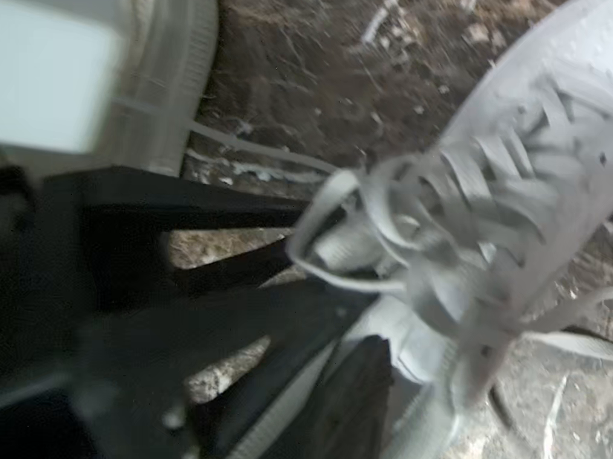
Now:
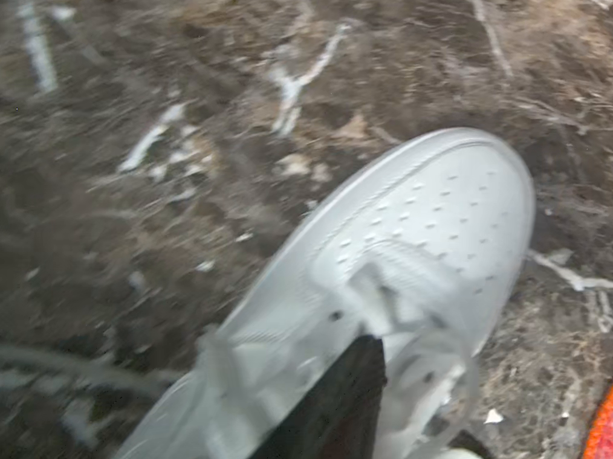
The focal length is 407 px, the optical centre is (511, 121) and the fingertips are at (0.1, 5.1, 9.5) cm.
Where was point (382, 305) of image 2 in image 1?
[558, 104]
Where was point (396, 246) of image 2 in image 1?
[567, 65]
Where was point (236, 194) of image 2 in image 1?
[437, 57]
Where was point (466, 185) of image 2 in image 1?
out of view
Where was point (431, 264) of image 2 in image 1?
[599, 77]
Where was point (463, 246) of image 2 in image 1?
out of view
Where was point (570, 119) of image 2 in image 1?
out of view
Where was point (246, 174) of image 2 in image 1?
[443, 42]
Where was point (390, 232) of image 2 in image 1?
[560, 50]
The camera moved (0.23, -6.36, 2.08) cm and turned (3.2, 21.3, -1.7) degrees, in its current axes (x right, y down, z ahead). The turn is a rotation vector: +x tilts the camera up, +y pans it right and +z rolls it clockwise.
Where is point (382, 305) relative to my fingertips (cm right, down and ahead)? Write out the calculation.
Same point in image 1: (558, 104)
Lens distortion: small
With the camera's turn undone = (558, 104) rotated by (-3.2, -21.3, 1.7) degrees = (404, 126)
Disparity in y = 126 - 305 = -179 px
Pixels from centre = 126 - 121 = 5 px
Depth = (focal length × move down - pixels from centre × move ahead) / disparity = (407 × (-6.36) - 5 × 2.08) / (-179) = (-2588.52 - 10.4) / (-179) = -2598.92 / (-179) = 14.5 cm
Right of the camera ≈ -4.6 cm
Down from the camera ≈ 6.1 cm
Offset = (right, down, depth) - fingertips = (-4.6, 6.1, 14.5) - (0.1, 5.1, 9.5) = (-4.7, 1.0, 5.0) cm
Between the fingers? no
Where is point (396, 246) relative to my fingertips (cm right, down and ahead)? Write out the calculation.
Same point in image 1: (567, 65)
Lens distortion: small
With the camera's turn undone = (567, 65) rotated by (-3.2, -21.3, 1.7) degrees = (415, 87)
Disparity in y = 87 - 246 = -159 px
Pixels from centre = 87 - 121 = -34 px
Depth = (focal length × move down - pixels from centre × move ahead) / disparity = (407 × (-6.36) - (-34) × 2.08) / (-159) = (-2588.52 - (-70.72)) / (-159) = -2517.8 / (-159) = 15.8 cm
Right of the camera ≈ -4.5 cm
Down from the camera ≈ 4.5 cm
Offset = (right, down, depth) - fingertips = (-4.5, 4.5, 15.8) - (0.1, 5.1, 9.5) = (-4.6, -0.6, 6.3) cm
Between the fingers? no
